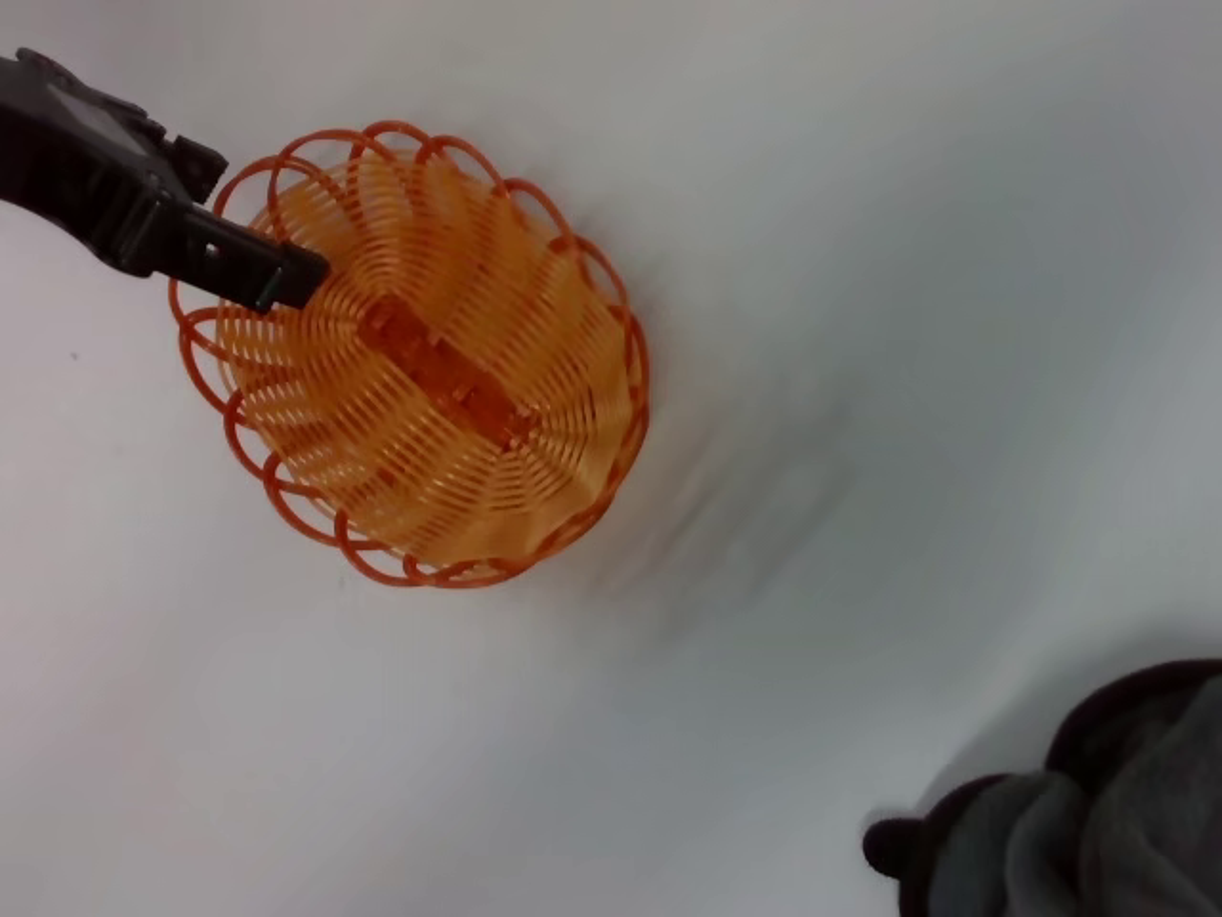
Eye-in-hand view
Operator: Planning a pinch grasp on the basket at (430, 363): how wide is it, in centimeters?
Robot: 12.3 cm
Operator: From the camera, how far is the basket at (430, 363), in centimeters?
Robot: 34.1 cm
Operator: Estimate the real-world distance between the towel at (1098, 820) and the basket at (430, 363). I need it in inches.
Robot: 8.1 in
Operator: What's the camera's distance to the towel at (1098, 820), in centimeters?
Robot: 27.1 cm
